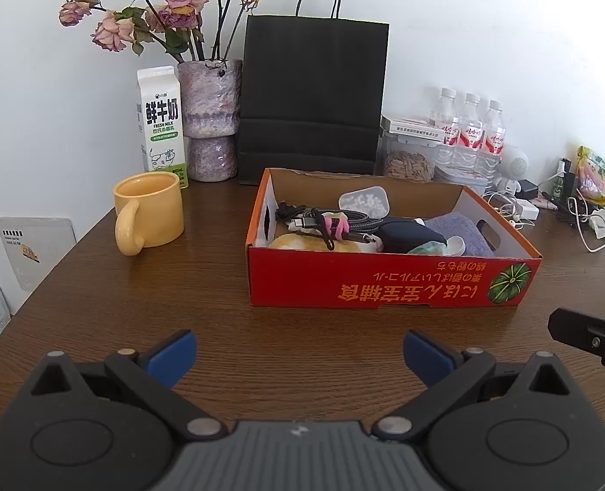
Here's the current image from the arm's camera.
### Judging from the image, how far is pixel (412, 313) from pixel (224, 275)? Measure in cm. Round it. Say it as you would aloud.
Twenty-one centimetres

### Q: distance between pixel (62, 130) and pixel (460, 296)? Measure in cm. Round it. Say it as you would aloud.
Ninety-five centimetres

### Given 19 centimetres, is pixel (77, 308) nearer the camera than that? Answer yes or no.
No

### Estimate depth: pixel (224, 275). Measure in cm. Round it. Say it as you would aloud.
Thirty-seven centimetres

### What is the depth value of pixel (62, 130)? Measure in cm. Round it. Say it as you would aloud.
Sixty-five centimetres

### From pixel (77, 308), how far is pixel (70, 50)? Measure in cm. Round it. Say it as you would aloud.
Seventy centimetres

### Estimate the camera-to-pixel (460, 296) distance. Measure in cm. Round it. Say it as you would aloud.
Thirty-two centimetres

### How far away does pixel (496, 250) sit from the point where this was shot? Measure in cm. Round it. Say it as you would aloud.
Thirty-nine centimetres

